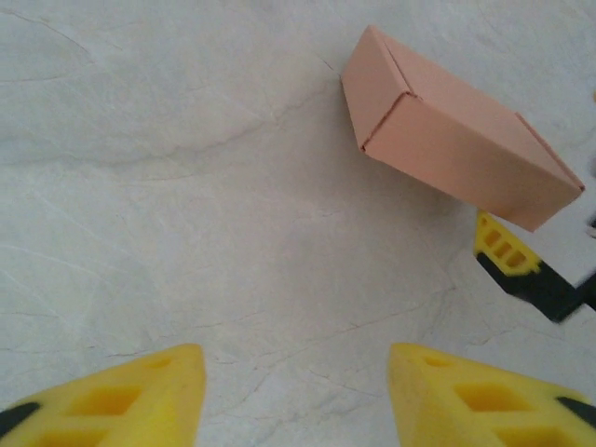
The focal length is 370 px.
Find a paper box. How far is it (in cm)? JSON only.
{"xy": [456, 150], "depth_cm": 20.7}
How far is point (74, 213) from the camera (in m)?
0.195
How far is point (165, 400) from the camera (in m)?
0.064
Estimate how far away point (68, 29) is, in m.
0.207
